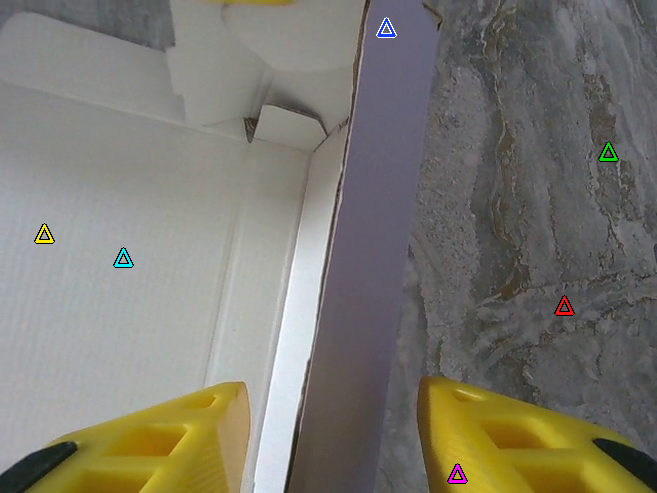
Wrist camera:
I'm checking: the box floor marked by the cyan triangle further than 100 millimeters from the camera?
Yes
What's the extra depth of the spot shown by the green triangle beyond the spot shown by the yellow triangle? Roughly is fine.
About 106 millimeters
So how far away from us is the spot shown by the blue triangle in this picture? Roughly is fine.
About 102 millimeters
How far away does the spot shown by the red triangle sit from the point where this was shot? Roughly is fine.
About 298 millimeters
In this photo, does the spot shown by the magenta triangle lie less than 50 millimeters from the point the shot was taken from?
No
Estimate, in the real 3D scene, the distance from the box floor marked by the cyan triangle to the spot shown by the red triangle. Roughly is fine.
About 301 millimeters
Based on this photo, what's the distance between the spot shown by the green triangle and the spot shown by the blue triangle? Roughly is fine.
About 295 millimeters
